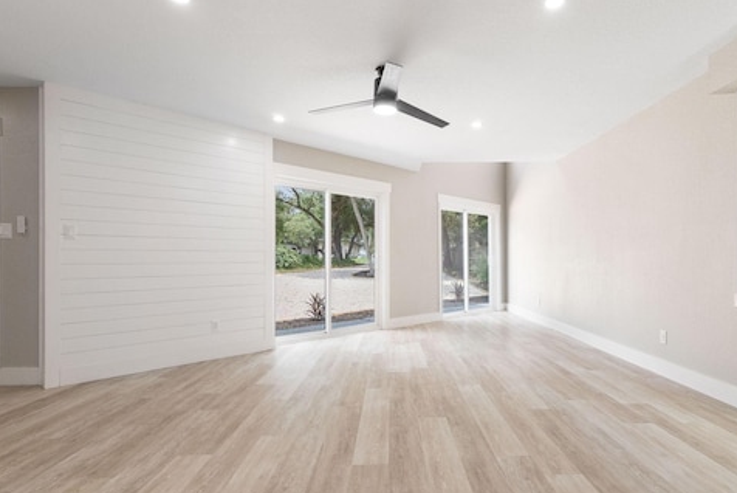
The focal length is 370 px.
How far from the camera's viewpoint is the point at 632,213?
3.55 m

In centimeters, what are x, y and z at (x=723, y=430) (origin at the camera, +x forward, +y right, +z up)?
(202, 220, -113)

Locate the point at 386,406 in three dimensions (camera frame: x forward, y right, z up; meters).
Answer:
(2.63, 0.15, -1.16)

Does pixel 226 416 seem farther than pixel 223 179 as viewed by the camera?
No

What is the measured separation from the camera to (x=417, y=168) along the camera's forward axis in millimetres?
6109

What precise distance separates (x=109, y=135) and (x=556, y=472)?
4423 mm

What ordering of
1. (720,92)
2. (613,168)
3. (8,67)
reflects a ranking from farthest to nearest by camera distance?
1. (613,168)
2. (8,67)
3. (720,92)

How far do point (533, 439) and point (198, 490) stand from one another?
1749 millimetres

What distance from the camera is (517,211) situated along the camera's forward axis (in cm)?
669

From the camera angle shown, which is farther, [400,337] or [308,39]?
[400,337]

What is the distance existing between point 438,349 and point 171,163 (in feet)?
11.5

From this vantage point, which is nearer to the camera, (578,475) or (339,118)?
(578,475)

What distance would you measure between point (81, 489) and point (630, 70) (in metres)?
4.27

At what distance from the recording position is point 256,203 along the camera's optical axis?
4.57 meters

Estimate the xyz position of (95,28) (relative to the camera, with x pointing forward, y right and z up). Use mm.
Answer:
(2643, -1706, 1374)

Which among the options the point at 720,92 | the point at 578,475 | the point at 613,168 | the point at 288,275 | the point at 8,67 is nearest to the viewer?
the point at 578,475

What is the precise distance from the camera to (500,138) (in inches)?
174

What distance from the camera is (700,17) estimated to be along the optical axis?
6.87ft

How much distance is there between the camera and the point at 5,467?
6.83 feet

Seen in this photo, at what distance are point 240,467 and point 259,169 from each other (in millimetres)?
3411

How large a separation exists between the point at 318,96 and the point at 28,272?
2.99 metres

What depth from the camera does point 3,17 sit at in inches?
102

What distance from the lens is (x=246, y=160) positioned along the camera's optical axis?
4.52 metres
